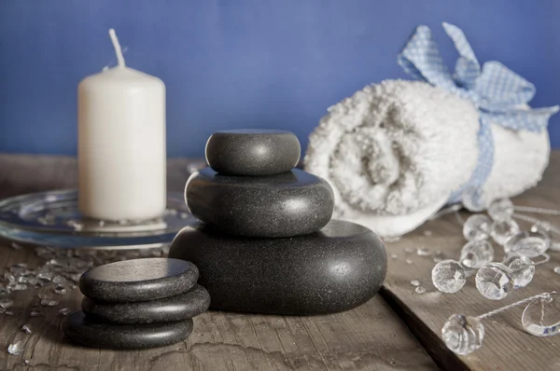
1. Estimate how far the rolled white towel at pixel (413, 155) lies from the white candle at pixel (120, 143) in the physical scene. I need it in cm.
around 18.8 cm
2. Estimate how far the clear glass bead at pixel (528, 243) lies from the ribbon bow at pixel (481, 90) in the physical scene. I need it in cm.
around 17.1 cm
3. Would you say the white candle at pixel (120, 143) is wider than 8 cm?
no
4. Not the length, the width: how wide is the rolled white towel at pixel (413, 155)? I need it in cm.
around 9.5 cm
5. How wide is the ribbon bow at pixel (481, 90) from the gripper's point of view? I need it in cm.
around 11.1 cm
